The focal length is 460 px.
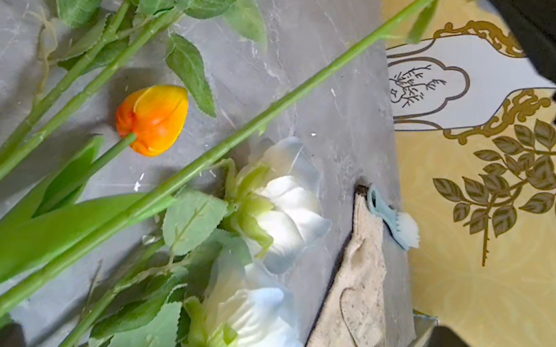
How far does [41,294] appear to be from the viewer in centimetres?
21.3

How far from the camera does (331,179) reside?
1.553 ft

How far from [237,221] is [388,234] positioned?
0.33 m

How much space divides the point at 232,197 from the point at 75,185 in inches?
4.52

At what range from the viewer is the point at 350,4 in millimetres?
551

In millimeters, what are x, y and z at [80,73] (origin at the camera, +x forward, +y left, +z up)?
(214, 99, 47)

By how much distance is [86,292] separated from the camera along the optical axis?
0.769 ft

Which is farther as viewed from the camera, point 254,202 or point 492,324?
point 492,324

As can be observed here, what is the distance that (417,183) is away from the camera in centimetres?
72.0

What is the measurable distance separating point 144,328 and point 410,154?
0.56m

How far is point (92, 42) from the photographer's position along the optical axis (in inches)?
8.63

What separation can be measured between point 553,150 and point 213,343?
1.798 feet

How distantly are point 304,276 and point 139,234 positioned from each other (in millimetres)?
191

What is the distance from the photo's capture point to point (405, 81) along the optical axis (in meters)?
0.72

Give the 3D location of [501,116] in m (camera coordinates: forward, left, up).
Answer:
(0.659, -0.296, 0.079)

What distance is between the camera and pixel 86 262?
0.765ft

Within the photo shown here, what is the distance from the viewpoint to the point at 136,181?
0.26 meters

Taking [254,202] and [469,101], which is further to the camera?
[469,101]

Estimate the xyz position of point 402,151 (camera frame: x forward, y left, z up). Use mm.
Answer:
(727, -182, 37)

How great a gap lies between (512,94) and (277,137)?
411 mm
